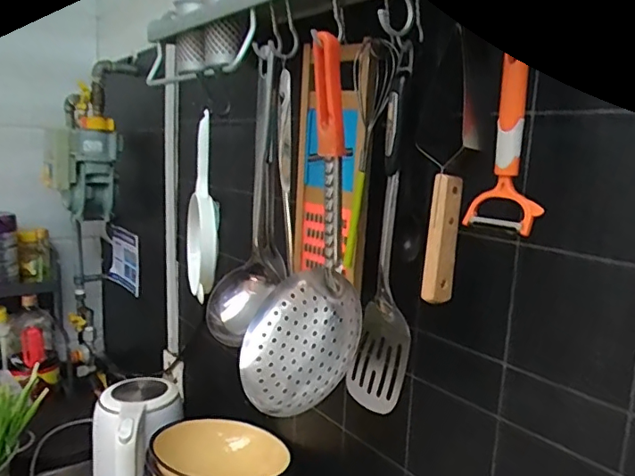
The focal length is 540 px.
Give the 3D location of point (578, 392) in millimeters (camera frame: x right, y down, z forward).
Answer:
(215, 128, 445)

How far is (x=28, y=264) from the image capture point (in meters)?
1.329

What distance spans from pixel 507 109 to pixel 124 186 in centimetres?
106.5

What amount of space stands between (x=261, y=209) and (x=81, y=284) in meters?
1.013

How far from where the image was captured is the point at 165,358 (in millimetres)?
1127

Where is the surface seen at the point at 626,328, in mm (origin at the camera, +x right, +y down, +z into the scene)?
(235, 69, 410)

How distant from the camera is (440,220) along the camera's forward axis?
46.1cm

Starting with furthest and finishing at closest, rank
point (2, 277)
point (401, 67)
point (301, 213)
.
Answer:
point (2, 277) → point (301, 213) → point (401, 67)

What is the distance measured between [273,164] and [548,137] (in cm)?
27.0

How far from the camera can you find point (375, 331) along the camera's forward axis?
56.1 centimetres

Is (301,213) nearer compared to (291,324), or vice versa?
(291,324)

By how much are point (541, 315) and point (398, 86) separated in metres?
0.244

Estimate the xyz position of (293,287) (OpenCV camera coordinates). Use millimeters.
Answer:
(-24, 51, 555)

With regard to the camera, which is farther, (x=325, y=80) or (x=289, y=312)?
(x=289, y=312)

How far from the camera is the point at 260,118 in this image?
0.568 metres

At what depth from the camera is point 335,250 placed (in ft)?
1.699

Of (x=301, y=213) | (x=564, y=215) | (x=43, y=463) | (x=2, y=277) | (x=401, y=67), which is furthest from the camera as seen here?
(x=2, y=277)

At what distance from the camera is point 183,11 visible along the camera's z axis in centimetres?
75.5

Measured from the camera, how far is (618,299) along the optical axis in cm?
41.4

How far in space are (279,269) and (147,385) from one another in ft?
1.500

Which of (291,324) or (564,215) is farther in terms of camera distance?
(291,324)

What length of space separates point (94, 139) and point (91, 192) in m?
0.118

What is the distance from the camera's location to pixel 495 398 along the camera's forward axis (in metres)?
0.508
